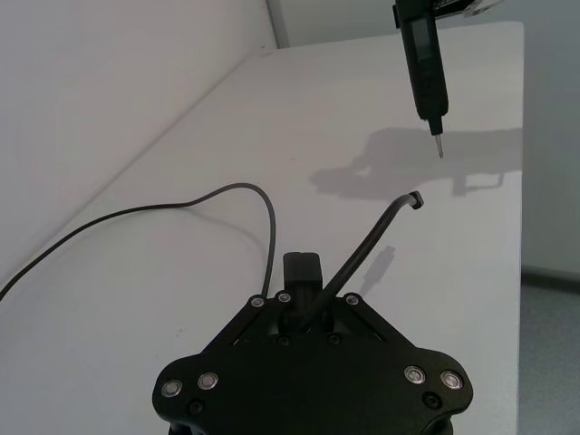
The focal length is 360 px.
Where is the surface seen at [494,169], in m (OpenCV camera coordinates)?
(0.198, -0.047, 0.342)

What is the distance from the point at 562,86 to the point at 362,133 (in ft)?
1.973

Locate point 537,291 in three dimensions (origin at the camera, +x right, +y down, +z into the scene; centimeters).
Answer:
(76.8, 22.4, 109.0)

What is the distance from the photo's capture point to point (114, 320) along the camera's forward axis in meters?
0.311

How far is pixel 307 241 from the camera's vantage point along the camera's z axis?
13.04 inches

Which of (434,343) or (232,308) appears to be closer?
(434,343)

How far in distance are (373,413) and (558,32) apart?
89.0 centimetres

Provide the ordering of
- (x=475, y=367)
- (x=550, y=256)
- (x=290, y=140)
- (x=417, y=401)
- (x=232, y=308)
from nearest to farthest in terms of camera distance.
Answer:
(x=417, y=401) < (x=475, y=367) < (x=232, y=308) < (x=290, y=140) < (x=550, y=256)

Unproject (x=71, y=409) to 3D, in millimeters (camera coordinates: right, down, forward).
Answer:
(-157, 137, 255)

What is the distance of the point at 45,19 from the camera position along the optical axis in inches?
15.39

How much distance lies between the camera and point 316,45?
738mm

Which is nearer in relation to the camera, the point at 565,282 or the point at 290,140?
the point at 290,140

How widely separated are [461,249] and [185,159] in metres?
0.376

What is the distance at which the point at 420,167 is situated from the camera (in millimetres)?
371

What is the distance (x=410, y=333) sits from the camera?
0.242 metres

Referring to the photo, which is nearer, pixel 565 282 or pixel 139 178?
pixel 139 178

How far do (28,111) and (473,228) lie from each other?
18.28 inches

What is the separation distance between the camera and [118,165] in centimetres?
51.2

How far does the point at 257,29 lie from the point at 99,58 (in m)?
0.440

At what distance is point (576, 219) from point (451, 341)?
0.940 meters

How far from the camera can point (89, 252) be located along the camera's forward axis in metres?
0.391

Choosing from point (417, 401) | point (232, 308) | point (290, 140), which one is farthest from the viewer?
point (290, 140)

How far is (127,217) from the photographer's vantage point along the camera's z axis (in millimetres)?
427
